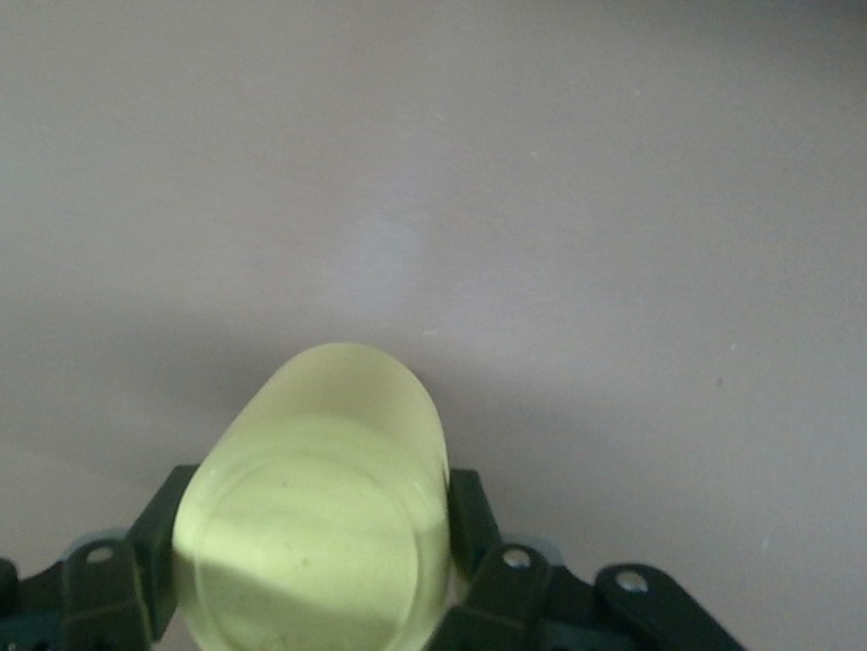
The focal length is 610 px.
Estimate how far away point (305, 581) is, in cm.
11.5
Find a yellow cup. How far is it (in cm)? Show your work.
Pixel: (312, 529)
Edges: (183, 497), (445, 497)
Size in pixels = 445 - 183 = 262 px
True size: about 5.3 cm
Depth = focal length * true size / size in pixels = 610 * 5.3 / 262 = 12.3 cm
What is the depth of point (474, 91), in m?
0.28
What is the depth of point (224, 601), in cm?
11.6
